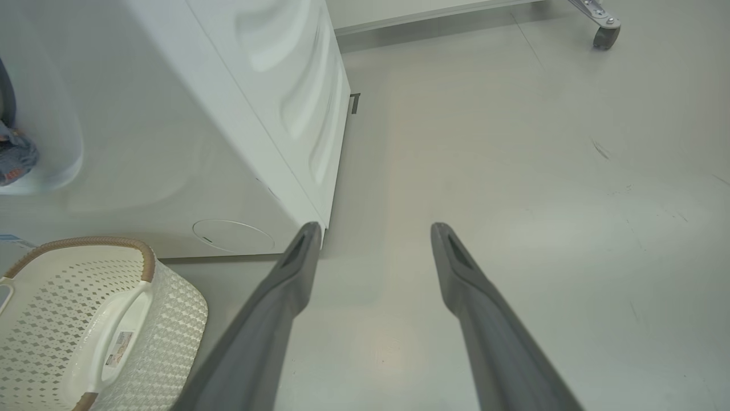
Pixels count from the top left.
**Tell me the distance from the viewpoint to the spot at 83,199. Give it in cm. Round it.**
approx. 34 cm

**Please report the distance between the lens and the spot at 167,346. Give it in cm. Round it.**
approx. 34 cm

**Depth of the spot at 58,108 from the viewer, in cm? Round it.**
approx. 23 cm

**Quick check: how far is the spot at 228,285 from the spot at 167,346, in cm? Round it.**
approx. 13 cm

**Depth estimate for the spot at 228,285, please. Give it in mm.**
approx. 460 mm

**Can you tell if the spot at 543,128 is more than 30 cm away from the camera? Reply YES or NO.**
YES

